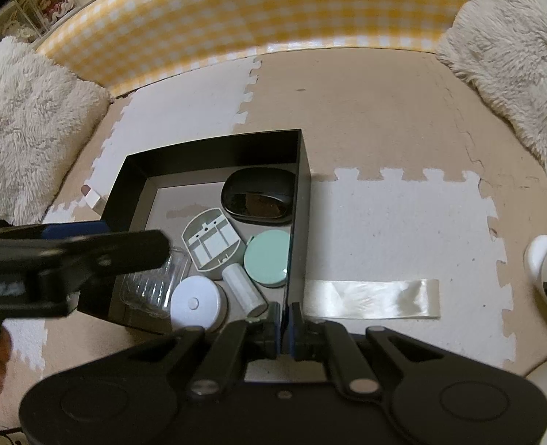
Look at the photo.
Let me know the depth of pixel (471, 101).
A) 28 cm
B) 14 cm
A
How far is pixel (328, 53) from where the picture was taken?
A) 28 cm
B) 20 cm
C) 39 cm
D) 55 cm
C
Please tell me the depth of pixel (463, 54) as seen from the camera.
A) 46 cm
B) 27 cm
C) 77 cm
B
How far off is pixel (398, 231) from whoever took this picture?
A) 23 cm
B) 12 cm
A
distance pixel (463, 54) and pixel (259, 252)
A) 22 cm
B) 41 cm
B
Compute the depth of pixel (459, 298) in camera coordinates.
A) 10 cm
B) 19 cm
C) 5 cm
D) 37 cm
B
